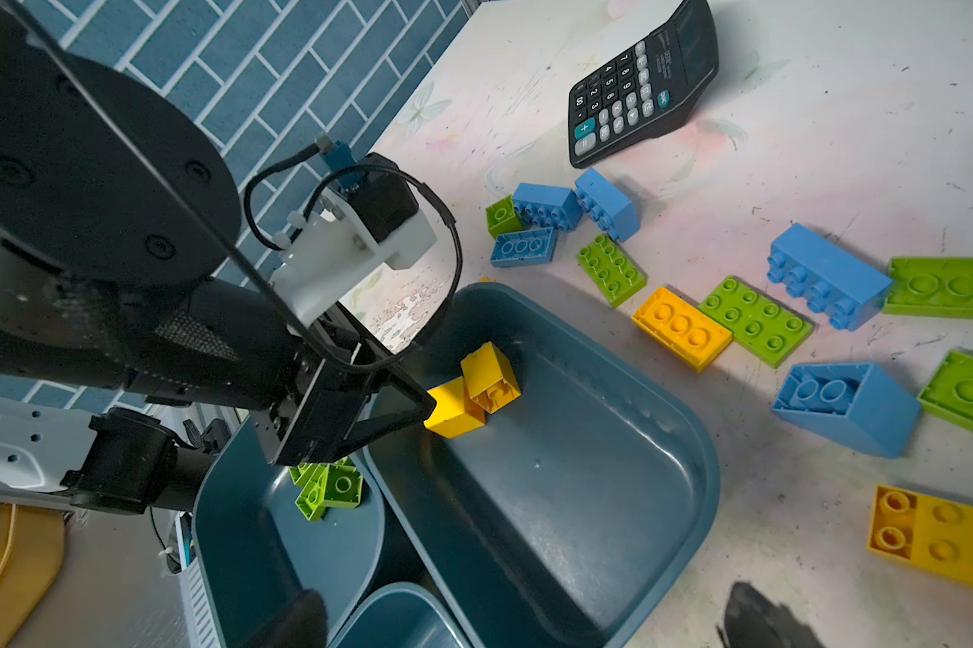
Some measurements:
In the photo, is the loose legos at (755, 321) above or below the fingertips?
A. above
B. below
A
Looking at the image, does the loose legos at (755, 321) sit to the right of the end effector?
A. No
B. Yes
B
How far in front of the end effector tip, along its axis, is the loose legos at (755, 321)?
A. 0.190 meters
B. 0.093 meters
A
